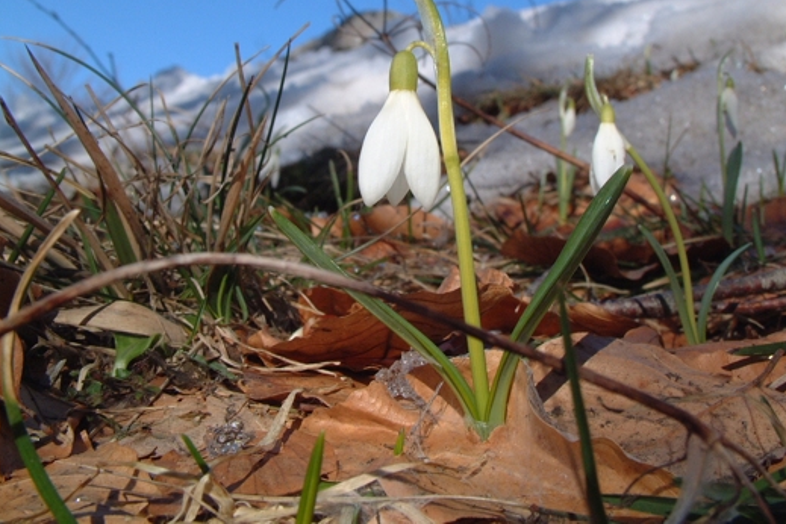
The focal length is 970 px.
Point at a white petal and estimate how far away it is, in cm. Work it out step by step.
Location: (421, 155)
Edge pixels: (415, 93), (427, 208)
Apparent size = sqrt((427 - 415)^2 + (208 - 93)^2) = 116 px
Physical size: about 2.0 cm
Distance from the camera = focal length * physical size / apparent size = 970 * 2.0 / 116 = 16.7 cm
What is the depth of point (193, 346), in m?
0.200
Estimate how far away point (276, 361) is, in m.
0.202
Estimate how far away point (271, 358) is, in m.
0.201
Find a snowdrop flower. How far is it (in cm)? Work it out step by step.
Location: (400, 144)
Edge pixels: (397, 203), (406, 50)
Apparent size = sqrt((406 - 397)^2 + (203 - 50)^2) = 153 px
Physical size: about 2.6 cm
Distance from the camera = focal length * physical size / apparent size = 970 * 2.6 / 153 = 16.5 cm
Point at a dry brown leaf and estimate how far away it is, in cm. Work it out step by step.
Location: (383, 346)
Edge pixels: (247, 339), (632, 321)
Apparent size = sqrt((632 - 247)^2 + (339 - 321)^2) = 385 px
Physical size: about 7.8 cm
Distance from the camera = focal length * physical size / apparent size = 970 * 7.8 / 385 = 19.7 cm
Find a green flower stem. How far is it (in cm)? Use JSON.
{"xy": [450, 168], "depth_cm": 16.4}
